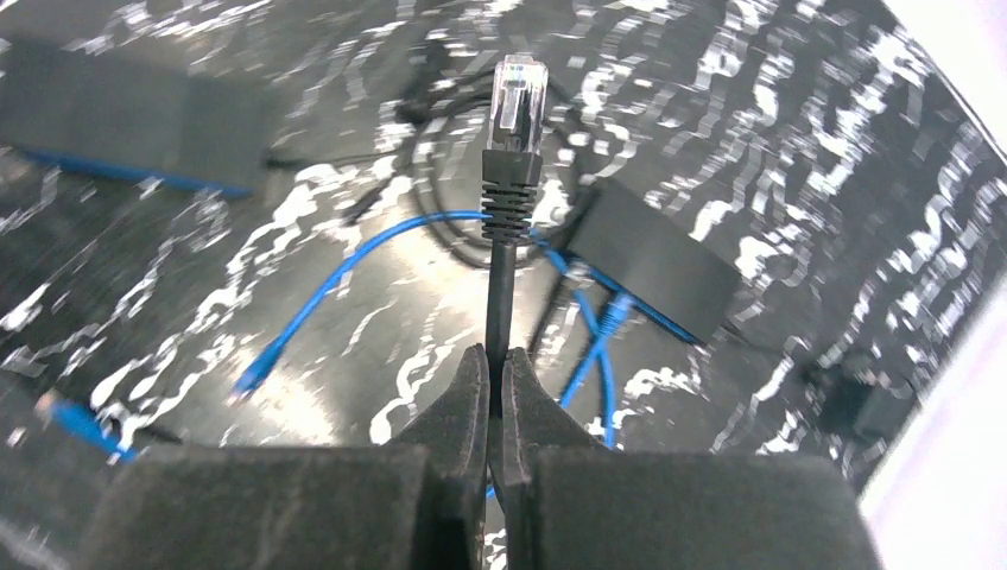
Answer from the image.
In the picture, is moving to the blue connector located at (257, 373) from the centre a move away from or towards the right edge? away from
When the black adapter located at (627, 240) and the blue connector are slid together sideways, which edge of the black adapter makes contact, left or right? left
